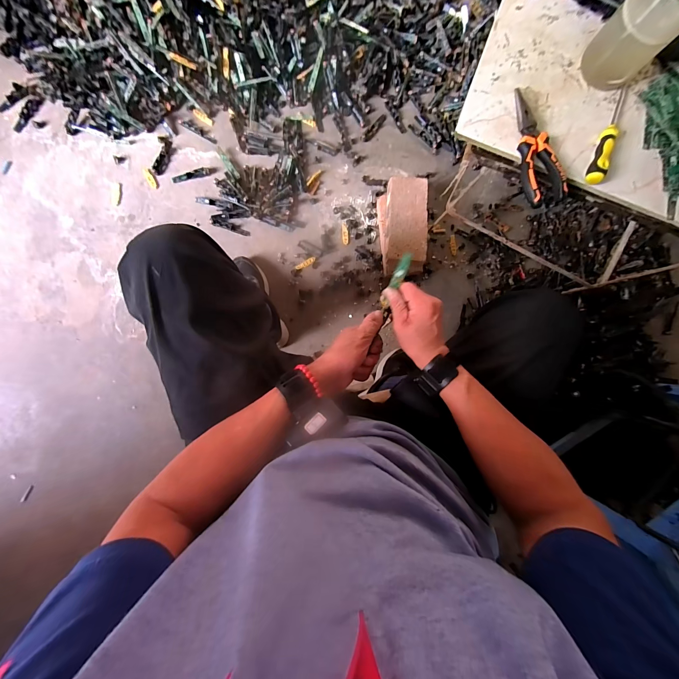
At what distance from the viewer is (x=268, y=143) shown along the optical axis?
2.605 feet

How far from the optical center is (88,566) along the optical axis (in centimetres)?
21.5

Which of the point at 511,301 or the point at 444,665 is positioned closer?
the point at 444,665

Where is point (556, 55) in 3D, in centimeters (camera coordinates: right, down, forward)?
(29.8, -38.9, 40.3)

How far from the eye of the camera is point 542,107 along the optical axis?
0.402m

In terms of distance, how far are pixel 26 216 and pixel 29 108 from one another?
264mm

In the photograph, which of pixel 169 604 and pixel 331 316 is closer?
pixel 169 604

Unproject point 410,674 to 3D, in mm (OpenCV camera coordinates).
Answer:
(39, 184, 161)

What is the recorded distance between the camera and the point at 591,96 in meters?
0.405

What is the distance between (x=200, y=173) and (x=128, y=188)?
18.9 cm

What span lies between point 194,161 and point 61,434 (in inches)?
30.62

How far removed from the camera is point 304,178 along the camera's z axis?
2.642 ft

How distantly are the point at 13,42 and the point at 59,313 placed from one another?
0.654 metres

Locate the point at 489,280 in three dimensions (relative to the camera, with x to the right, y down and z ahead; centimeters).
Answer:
(42.3, -16.6, 82.7)

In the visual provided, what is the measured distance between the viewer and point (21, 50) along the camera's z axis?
2.327 ft

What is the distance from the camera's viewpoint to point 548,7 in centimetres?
40.2

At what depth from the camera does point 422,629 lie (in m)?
0.183

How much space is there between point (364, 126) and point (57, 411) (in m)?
1.106

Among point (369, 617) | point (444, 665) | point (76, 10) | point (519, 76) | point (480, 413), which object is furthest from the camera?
point (76, 10)

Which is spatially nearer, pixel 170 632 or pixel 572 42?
pixel 170 632

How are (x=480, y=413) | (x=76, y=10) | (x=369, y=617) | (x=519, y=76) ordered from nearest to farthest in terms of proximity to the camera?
(x=369, y=617), (x=480, y=413), (x=519, y=76), (x=76, y=10)

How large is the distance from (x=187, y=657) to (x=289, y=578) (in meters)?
0.068

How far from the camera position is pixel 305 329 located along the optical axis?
79.4 centimetres
